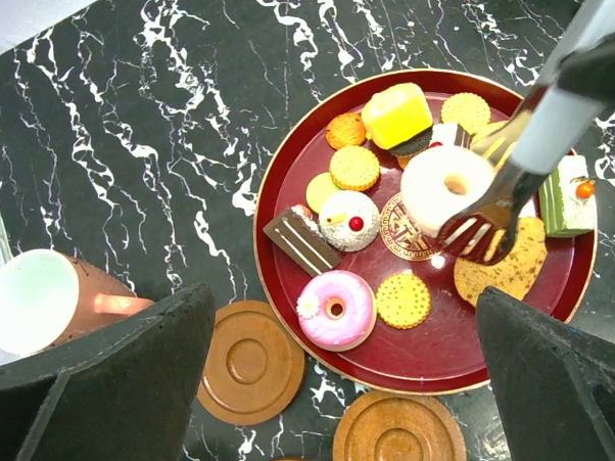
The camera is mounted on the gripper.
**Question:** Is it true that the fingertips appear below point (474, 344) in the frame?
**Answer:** No

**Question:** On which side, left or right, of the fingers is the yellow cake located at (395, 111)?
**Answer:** right

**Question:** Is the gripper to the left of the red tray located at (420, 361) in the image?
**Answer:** Yes

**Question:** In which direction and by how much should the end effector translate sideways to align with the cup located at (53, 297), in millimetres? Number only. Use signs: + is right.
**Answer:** -237

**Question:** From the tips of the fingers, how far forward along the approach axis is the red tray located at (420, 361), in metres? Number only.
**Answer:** 0.081

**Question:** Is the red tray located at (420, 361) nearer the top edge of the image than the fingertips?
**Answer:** No

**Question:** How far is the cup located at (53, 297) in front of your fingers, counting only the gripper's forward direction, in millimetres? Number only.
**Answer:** 107

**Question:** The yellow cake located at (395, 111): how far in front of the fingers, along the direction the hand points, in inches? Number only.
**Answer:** 10.1

